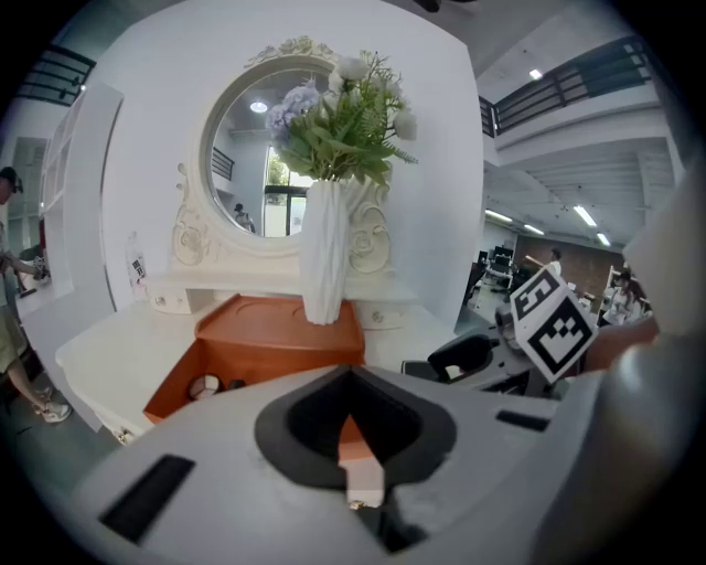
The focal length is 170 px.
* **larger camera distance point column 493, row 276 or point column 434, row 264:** point column 493, row 276
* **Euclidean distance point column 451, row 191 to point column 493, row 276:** 5002 mm
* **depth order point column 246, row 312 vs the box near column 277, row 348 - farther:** point column 246, row 312
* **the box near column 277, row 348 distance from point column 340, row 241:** 165 mm
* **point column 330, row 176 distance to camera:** 201 mm
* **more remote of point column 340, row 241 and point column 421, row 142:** point column 421, row 142
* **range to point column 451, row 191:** 461 mm
